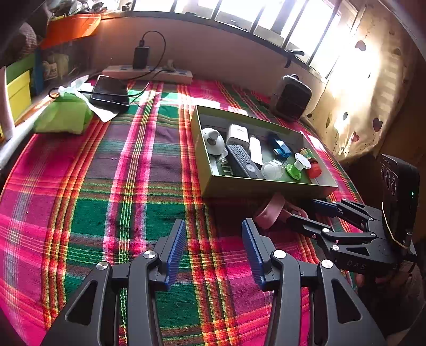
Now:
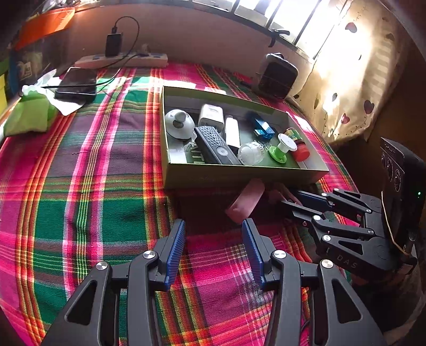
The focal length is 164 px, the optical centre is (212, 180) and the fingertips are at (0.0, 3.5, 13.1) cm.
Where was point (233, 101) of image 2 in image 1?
[255, 122]
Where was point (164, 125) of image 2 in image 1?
[202, 142]
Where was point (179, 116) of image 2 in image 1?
[212, 134]
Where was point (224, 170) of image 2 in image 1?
[253, 183]
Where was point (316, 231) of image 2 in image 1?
[325, 243]
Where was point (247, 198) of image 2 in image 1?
[273, 207]
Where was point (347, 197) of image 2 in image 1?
[353, 206]
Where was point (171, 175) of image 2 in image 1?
[211, 185]
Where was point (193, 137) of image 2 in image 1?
[224, 154]
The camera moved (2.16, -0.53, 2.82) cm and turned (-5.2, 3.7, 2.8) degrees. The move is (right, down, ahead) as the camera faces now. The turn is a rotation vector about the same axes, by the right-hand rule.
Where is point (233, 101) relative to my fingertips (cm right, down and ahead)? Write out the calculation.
Same point in image 1: (255, 122)
Lens distortion: too large to triangulate
Depth by eye ~ 24.3 cm
Right of the camera ~ 3.4 cm
Down from the camera ~ -12.9 cm
From the fingertips = (right, down, depth) - fingertips = (3.4, -12.9, 24.3) - (0.0, 3.5, 13.1) = (3.4, -16.4, 11.2) cm
Would the fingertips close on that exact spot? no
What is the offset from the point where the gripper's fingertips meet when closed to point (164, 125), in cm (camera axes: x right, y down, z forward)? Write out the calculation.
Same point in image 1: (202, 142)
Lens distortion: too large to triangulate
Depth by eye ~ 14.2 cm
Right of the camera ~ -4.5 cm
Down from the camera ~ -5.2 cm
From the fingertips = (right, down, depth) - fingertips = (-4.5, -5.2, 14.2) - (0.0, 3.5, 13.1) = (-4.5, -8.7, 1.1) cm
Would the fingertips close on that exact spot? no
